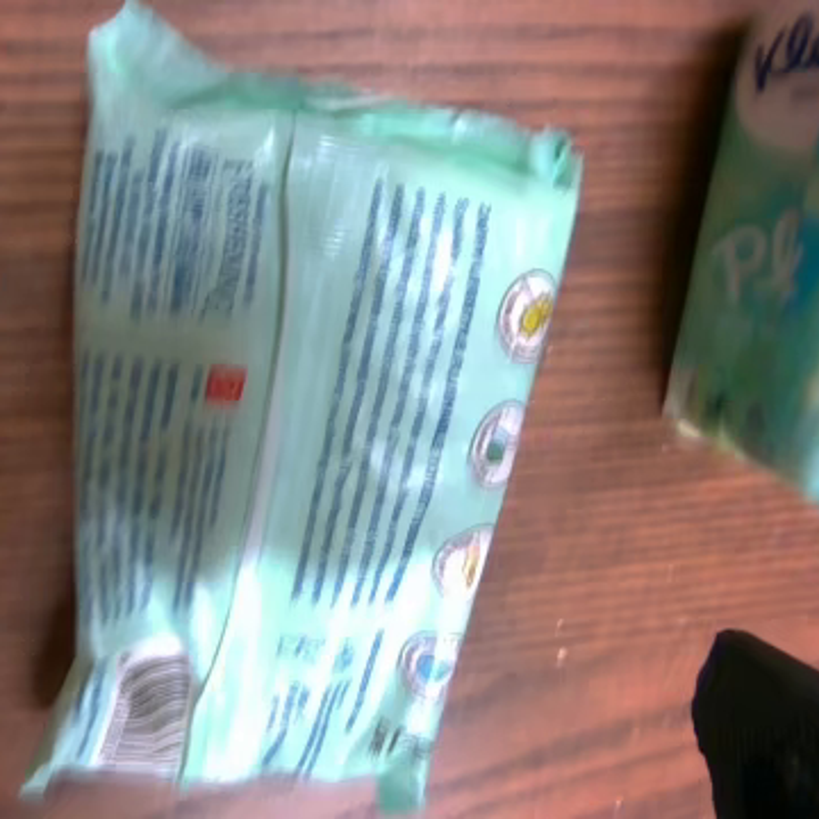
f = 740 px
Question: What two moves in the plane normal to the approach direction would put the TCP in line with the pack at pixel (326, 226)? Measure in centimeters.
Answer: The sideways and vertical offset from the gripper's axis to the pack at pixel (326, 226) is 0.4 cm to the right and 5.0 cm up.

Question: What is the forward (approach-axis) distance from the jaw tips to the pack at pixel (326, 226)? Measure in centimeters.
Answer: Along the tool axis, the pack at pixel (326, 226) sits beyond the tool tip by 3.2 cm.

